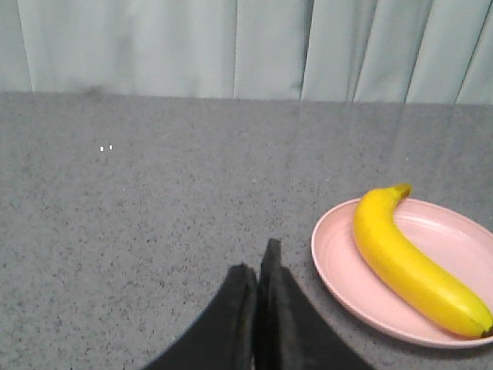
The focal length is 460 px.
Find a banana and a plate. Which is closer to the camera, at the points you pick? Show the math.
Banana: at (431, 290), depth ~ 38.9 cm
Plate: at (461, 245), depth ~ 48.4 cm
Depths: 38.9 < 48.4
Closer to the camera: banana
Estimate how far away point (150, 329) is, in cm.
38.2
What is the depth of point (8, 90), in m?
0.739
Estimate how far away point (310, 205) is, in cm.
54.4
